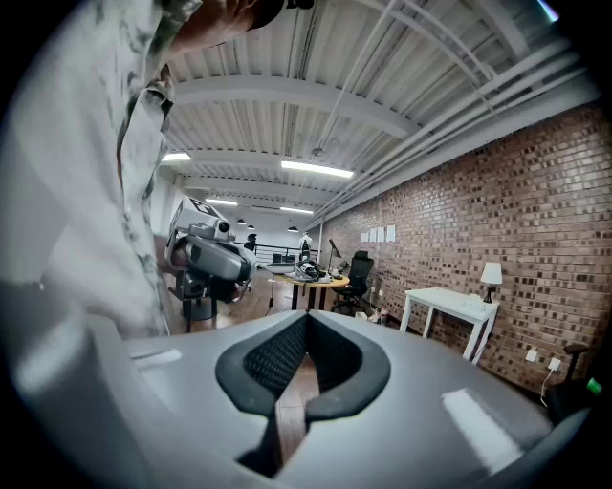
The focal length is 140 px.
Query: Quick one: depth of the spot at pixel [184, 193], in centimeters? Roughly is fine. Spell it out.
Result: three hundred sixty-three centimetres
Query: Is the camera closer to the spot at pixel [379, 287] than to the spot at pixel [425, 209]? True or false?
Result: false
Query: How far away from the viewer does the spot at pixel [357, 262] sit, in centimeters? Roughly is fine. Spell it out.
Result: two hundred fifty-eight centimetres
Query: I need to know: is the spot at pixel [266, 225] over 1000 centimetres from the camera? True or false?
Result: false
